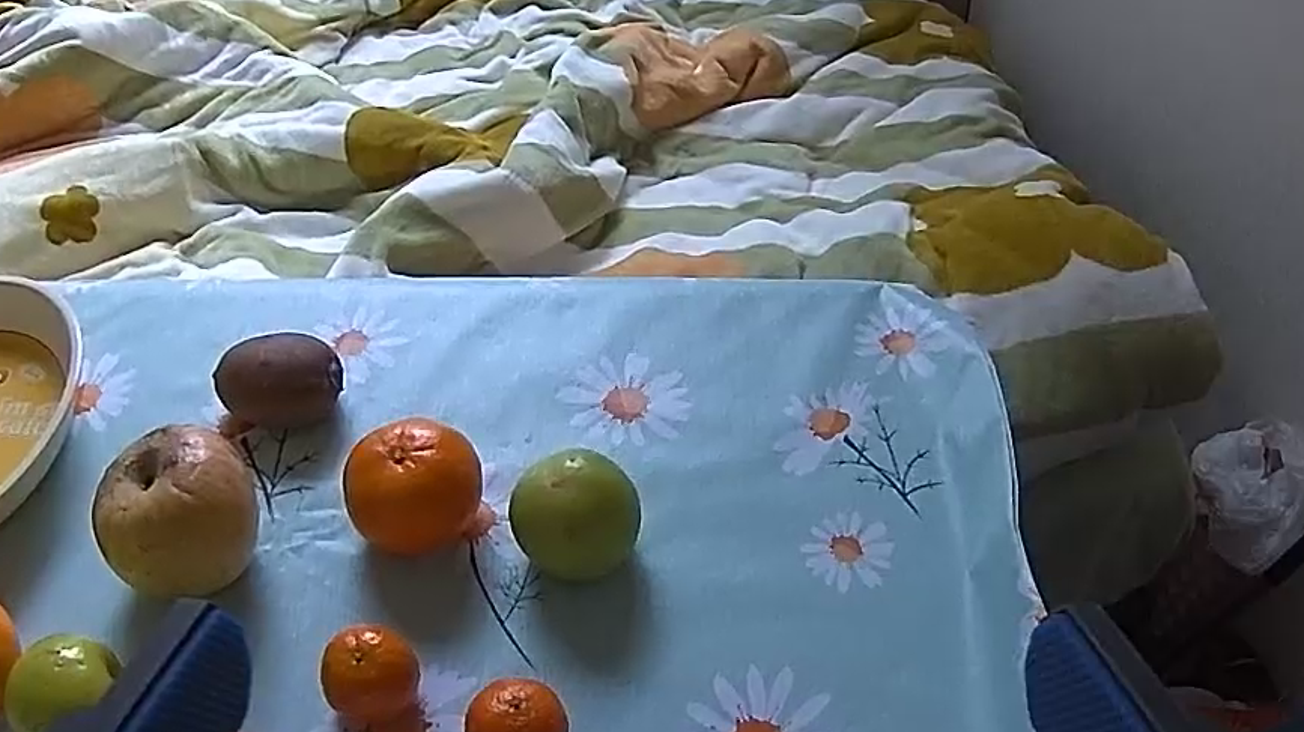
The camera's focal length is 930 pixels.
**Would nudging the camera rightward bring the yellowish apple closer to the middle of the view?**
no

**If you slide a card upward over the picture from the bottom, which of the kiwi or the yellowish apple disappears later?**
the kiwi

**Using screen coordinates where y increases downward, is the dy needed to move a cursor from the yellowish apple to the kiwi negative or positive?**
negative

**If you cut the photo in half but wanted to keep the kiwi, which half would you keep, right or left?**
left

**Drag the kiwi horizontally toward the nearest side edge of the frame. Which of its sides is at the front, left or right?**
left

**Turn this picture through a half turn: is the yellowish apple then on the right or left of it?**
right

